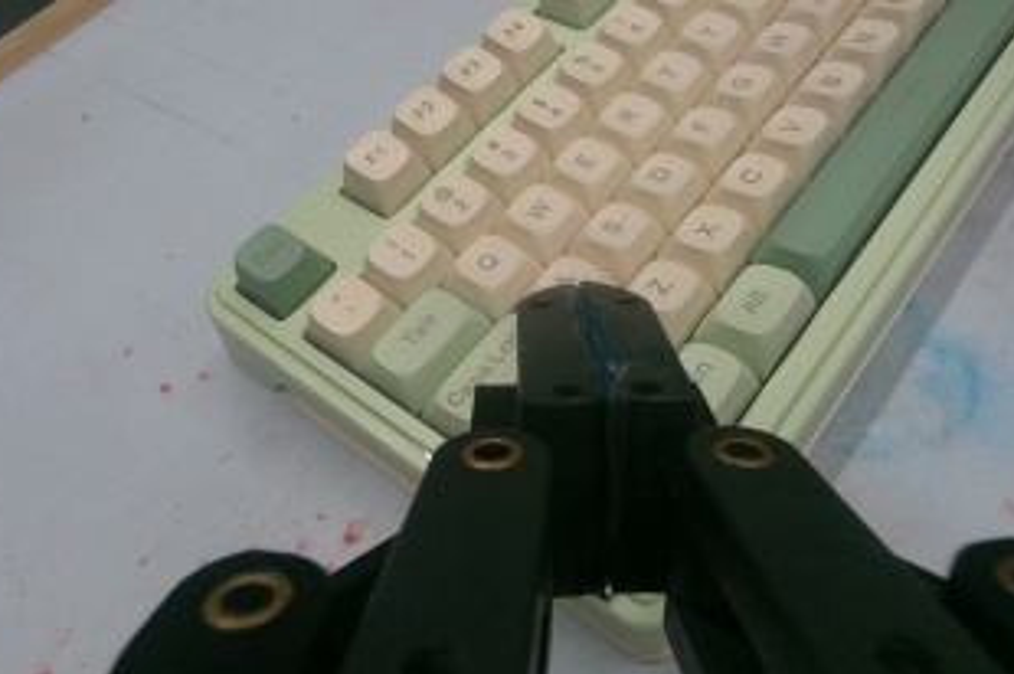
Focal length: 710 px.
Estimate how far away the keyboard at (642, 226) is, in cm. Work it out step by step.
Physical span ~ 17.9 cm
Edge pixels: (226, 268), (971, 194)
Span in pixels = sqrt((971 - 226)**2 + (268 - 194)**2) = 749 px
Depth = focal length * physical span / span in pixels = 710 * 17.9 / 749 = 17.0 cm
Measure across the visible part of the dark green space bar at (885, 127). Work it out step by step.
Physical span ~ 1.8 cm
Edge pixels: (864, 111), (924, 156)
Span in pixels = sqrt((924 - 864)**2 + (156 - 111)**2) = 75 px
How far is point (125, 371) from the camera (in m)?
0.214
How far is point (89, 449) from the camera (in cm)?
20.0
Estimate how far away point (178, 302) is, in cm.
22.5
